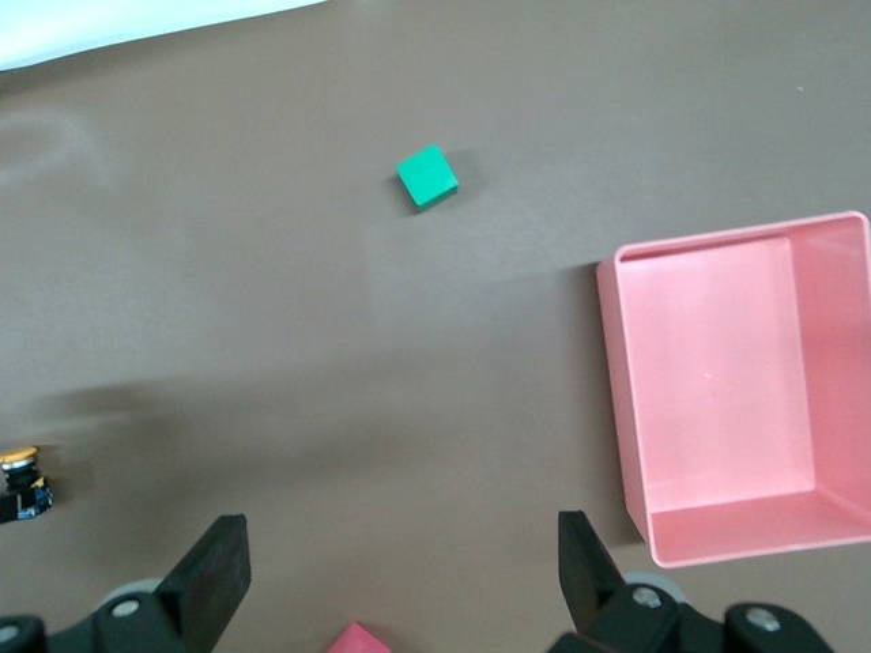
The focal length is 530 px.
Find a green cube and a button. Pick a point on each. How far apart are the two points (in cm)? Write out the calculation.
Green cube: pixel (426, 177), depth ≈ 55.1 cm
Button: pixel (21, 484), depth ≈ 59.4 cm
Gap across the image ≈ 57.2 cm
Depth gap = 59.4 − 55.1 = 4.3 cm
Straight-line distance = √(gap across the image² + depth gap²) = √(57.2² + 4.3²) = 57.4 cm
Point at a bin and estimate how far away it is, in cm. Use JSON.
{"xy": [743, 395], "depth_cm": 60.6}
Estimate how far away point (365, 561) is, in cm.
62.8
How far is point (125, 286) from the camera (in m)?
0.611
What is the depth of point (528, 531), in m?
0.623
